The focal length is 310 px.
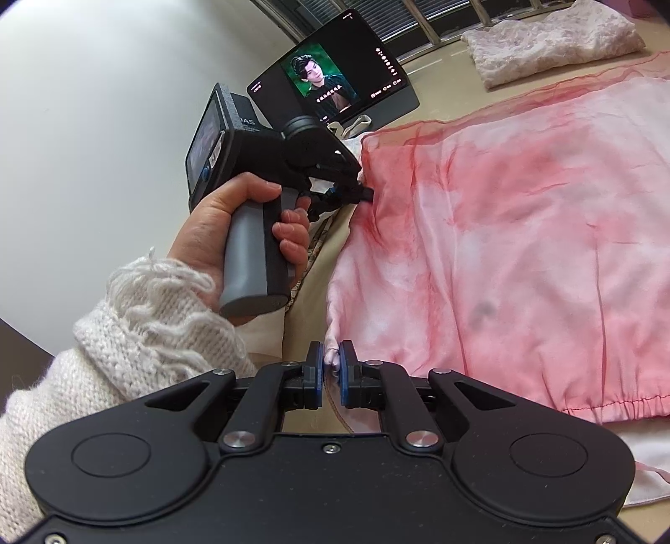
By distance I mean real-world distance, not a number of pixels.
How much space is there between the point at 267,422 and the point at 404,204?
26.3cm

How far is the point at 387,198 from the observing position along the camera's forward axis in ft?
1.00

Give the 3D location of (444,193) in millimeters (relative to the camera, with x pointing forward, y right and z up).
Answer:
(269, 105, 72)

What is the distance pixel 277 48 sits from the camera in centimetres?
69.8

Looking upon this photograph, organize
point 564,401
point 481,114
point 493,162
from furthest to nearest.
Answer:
point 481,114 > point 493,162 > point 564,401

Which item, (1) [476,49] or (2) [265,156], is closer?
(2) [265,156]

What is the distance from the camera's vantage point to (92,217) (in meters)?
0.37

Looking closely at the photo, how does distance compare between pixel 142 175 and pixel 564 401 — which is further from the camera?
pixel 142 175

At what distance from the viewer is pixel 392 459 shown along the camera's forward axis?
5.0 centimetres

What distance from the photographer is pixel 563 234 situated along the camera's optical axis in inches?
6.81

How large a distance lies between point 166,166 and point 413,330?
490 mm

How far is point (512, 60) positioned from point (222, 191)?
38.2 cm

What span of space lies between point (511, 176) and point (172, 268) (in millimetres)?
272

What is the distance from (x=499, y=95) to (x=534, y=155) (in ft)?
0.47

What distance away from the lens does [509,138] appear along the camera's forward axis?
25.7 centimetres

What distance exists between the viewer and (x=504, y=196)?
0.23 m

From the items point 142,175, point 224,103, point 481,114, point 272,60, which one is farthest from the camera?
point 272,60

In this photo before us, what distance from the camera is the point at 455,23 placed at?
0.49 metres

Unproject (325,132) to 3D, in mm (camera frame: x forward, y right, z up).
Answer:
(229, -4, 110)

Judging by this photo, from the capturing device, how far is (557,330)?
0.15 meters

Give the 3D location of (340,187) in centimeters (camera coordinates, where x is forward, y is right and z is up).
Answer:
(28.2, 0.9, 7.8)

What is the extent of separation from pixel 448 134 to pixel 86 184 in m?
0.52

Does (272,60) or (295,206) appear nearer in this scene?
(295,206)
